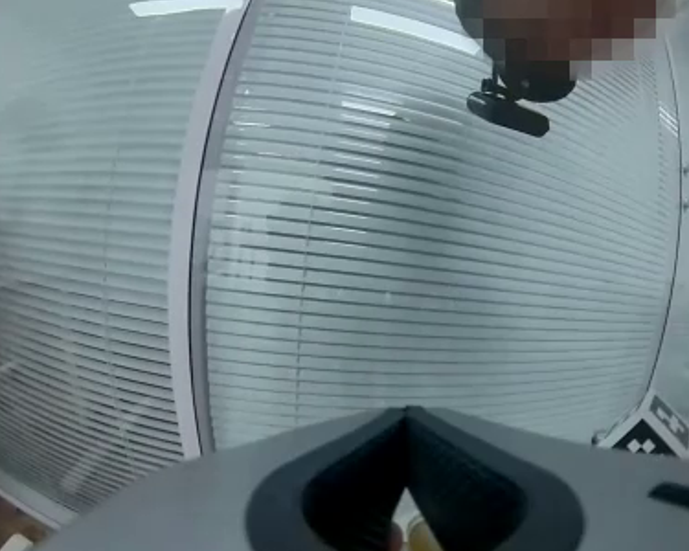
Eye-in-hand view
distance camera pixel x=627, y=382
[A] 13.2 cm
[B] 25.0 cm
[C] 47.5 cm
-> [C]
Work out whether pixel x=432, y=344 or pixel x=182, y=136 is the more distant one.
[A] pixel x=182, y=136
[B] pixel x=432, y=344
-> [B]
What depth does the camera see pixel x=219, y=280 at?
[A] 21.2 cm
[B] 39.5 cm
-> [B]
